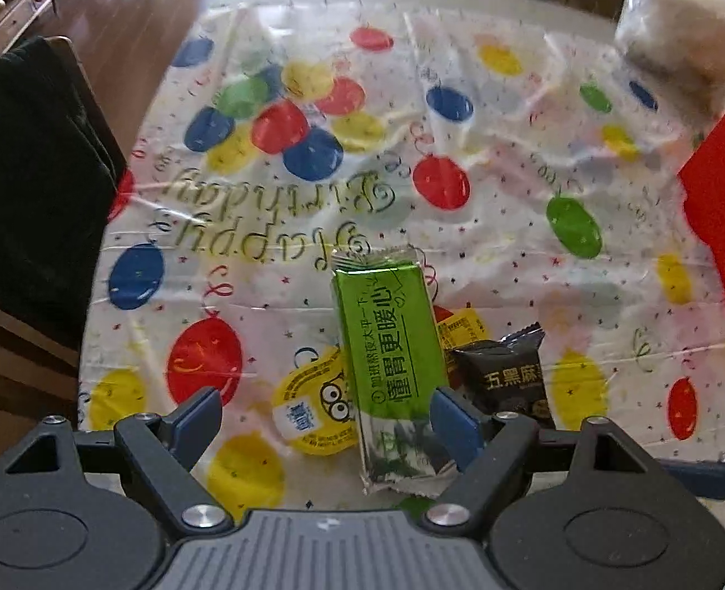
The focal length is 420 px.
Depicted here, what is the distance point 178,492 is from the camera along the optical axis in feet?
0.208

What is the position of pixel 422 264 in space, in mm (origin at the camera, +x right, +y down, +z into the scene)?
(36, -18, 249)

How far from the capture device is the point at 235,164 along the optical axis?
0.271 metres

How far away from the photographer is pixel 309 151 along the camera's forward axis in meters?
0.279

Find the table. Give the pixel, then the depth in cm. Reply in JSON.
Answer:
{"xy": [498, 107], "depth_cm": 31.9}

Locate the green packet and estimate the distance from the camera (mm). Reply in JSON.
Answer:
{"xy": [390, 338], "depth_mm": 196}

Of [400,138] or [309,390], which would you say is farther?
[400,138]

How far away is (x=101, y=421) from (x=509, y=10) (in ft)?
1.926

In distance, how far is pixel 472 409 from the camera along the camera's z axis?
0.117m

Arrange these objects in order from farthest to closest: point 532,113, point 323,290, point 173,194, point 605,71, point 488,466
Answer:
point 605,71, point 532,113, point 173,194, point 323,290, point 488,466

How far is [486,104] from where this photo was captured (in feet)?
1.048

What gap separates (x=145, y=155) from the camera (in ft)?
0.889

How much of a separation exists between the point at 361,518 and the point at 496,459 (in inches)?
1.34

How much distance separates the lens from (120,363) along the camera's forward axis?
20.8 centimetres

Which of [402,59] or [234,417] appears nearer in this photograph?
[234,417]

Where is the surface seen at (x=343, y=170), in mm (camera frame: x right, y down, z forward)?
(-12, -84, 274)

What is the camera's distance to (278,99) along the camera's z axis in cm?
30.1

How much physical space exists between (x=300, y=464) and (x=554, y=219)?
23.2 cm

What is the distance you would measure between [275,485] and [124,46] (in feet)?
7.517
